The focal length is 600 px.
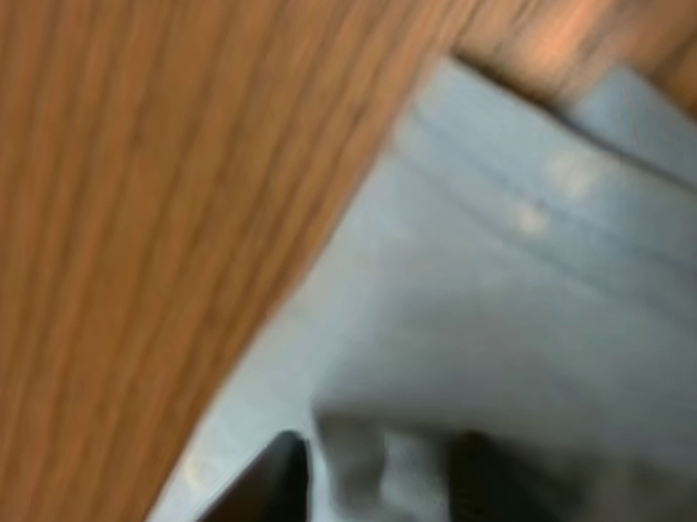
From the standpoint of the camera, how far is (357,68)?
94 millimetres

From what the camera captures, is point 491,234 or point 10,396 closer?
point 491,234

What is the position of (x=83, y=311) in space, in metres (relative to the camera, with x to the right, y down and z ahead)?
(-0.061, 0.012, 0.142)

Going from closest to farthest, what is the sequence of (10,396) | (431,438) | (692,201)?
(692,201), (431,438), (10,396)

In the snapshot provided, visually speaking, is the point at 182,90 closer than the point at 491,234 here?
No

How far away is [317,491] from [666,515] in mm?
61

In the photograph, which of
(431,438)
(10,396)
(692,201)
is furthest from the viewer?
(10,396)

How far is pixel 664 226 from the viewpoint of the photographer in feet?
0.253

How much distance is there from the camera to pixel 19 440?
0.551 ft

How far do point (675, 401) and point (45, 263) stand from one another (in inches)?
5.31

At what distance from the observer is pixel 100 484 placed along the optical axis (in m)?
0.154

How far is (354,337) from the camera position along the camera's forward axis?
104 mm

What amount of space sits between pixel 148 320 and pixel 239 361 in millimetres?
25

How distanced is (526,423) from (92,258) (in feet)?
0.323

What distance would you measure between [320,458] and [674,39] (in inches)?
3.53

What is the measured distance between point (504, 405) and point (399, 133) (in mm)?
46

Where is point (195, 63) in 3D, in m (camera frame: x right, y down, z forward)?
(-0.028, -0.036, 0.110)

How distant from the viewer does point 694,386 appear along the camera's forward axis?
8.0 cm

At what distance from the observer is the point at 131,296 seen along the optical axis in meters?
0.132

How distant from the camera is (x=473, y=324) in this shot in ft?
0.304

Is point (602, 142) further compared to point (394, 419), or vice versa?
point (394, 419)

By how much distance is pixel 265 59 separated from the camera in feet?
0.335

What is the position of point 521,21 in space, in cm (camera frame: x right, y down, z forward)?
(2.4, -3.3, 8.1)
